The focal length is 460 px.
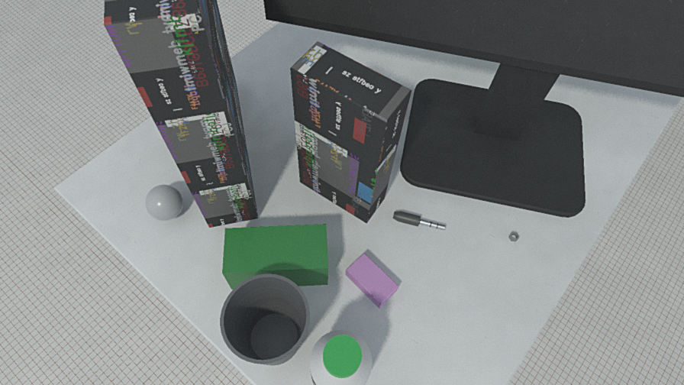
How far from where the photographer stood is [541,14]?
0.404 m

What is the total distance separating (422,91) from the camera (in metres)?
0.605

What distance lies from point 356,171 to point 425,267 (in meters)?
0.139

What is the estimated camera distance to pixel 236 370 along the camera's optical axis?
1.150 m

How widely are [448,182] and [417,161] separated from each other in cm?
4.4

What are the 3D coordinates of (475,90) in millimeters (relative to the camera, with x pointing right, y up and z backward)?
(179, 136, -609)

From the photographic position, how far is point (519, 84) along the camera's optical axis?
19.36 inches

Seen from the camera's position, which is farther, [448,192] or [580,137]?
[580,137]

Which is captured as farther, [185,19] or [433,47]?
[433,47]

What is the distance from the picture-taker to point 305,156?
483 millimetres

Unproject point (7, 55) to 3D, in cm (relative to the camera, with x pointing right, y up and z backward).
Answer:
(-119.0, 48.7, -162.6)

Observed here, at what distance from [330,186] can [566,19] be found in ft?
0.895

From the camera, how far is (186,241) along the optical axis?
0.502 meters

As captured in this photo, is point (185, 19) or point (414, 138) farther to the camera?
point (414, 138)

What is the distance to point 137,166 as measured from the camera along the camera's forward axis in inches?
21.46

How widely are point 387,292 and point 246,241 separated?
151 millimetres

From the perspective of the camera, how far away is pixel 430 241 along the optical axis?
0.512 m
